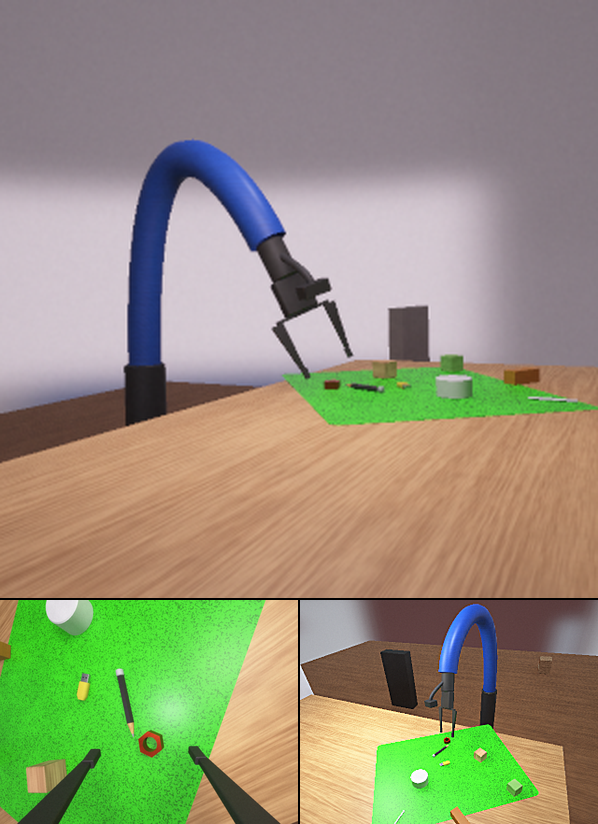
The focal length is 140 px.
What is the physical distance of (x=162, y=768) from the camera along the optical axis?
0.529ft

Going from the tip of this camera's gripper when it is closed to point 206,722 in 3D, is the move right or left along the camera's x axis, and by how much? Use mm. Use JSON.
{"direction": "right", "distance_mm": 66}

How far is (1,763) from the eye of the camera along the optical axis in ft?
0.82

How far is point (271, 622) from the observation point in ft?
0.44

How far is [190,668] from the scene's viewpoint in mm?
155

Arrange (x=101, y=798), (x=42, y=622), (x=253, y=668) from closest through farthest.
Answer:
(x=253, y=668) → (x=101, y=798) → (x=42, y=622)

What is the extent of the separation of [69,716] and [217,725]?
0.20m

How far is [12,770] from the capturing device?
0.789ft

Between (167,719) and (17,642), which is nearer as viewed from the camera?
(167,719)

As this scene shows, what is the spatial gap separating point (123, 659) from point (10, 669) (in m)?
0.23

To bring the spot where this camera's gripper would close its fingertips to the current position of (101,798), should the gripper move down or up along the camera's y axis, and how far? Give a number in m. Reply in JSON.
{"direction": "down", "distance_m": 0.081}

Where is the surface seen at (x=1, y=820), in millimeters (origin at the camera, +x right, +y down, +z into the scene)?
(-265, 194, 246)

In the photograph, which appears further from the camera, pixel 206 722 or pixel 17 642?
pixel 17 642

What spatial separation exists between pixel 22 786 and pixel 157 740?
25.8 cm

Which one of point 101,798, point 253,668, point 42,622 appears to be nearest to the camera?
point 253,668

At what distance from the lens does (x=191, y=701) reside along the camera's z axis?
0.15 metres

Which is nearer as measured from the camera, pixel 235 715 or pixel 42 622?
pixel 235 715

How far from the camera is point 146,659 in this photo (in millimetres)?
171

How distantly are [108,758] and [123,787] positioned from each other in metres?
0.04

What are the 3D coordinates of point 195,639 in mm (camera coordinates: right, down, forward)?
(53, -81, 154)

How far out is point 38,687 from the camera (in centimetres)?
22.7

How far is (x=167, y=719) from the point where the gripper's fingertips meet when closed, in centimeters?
4.9

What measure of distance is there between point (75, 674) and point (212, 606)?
19.8cm

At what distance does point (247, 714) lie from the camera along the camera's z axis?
0.14 metres

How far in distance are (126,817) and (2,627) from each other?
39.6cm

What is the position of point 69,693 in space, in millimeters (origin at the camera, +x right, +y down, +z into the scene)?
(-120, -28, 207)

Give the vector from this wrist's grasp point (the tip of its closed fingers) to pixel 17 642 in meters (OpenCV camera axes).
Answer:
(-0.234, -0.162, 0.116)
